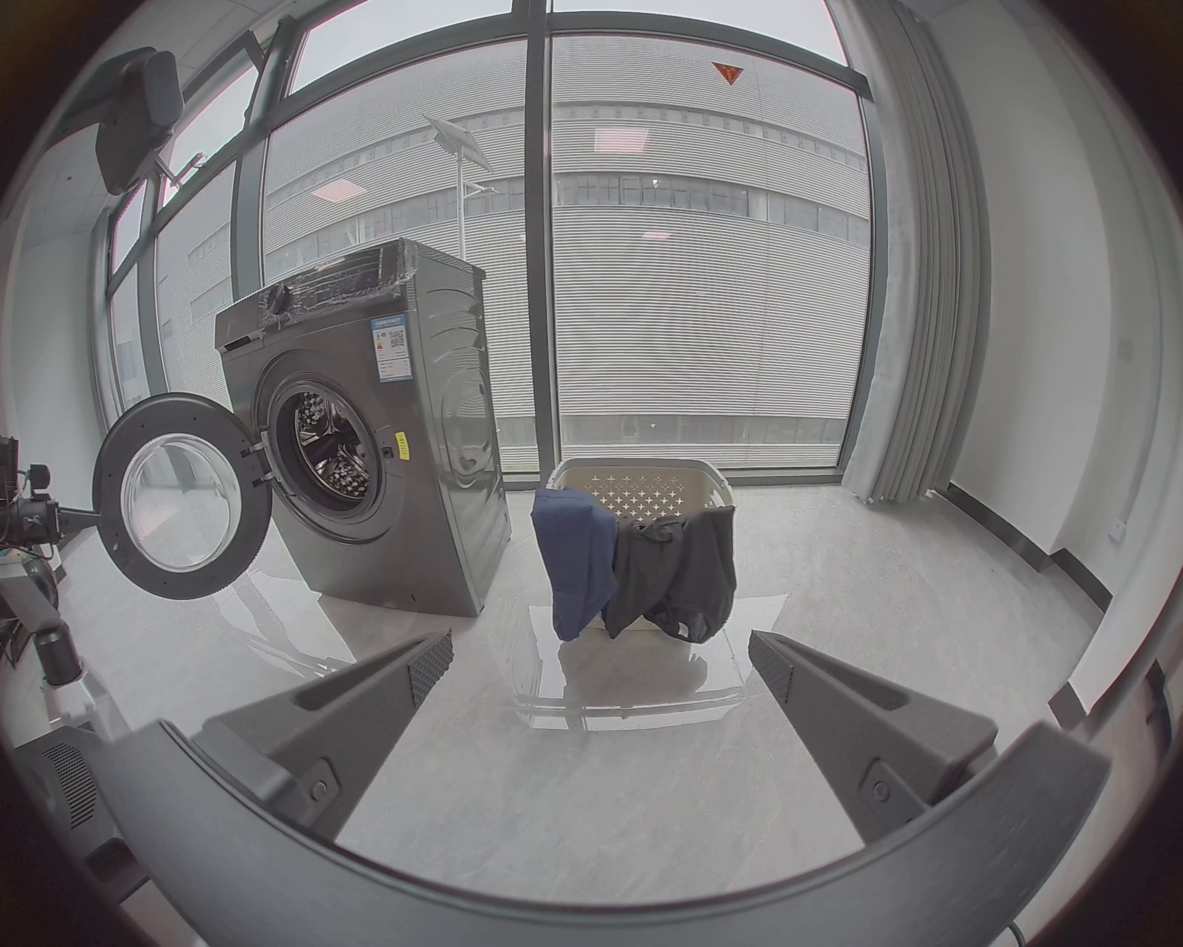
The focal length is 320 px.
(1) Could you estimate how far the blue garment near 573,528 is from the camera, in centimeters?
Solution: Estimated at 55.6 centimeters.
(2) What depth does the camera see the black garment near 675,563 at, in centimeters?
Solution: 55.9 centimeters.
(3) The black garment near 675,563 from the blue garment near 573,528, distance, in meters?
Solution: roughly 0.196 meters
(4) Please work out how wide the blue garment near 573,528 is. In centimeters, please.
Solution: Maybe 12.7 centimeters.
